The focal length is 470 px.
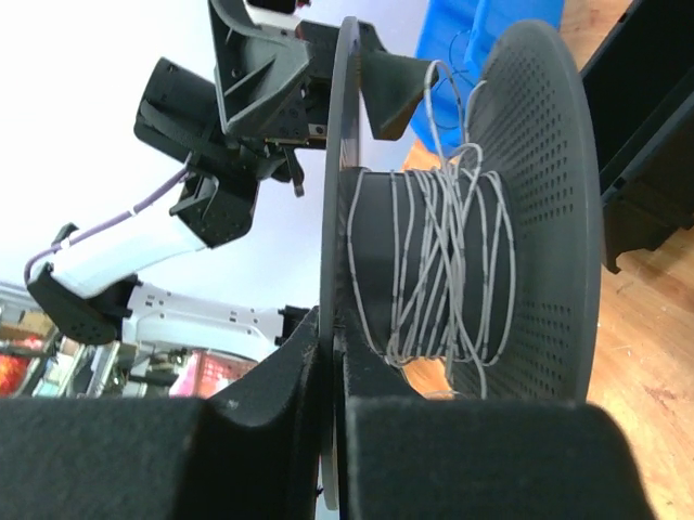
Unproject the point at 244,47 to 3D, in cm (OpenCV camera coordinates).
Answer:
(-6.6, -13.7, 29.8)

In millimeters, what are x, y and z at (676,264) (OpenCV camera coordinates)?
(236, 4, 329)

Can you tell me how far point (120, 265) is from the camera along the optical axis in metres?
0.502

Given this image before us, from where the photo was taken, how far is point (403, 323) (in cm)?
17.2

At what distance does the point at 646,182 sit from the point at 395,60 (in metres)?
0.184

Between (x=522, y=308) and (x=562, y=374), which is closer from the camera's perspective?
(x=562, y=374)

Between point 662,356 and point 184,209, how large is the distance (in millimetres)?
407

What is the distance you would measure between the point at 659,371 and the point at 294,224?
2.291ft

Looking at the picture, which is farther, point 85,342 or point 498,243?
point 85,342

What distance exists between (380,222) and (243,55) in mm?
197

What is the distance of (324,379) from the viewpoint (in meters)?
0.102

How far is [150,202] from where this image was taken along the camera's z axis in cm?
47.6

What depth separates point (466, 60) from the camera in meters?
0.480

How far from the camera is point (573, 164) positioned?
0.135 m

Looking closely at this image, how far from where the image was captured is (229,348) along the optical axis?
61.1cm

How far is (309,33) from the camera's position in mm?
351

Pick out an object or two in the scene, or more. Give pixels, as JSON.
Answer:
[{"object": "cables", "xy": [438, 271]}]

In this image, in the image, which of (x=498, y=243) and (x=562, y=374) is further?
(x=498, y=243)
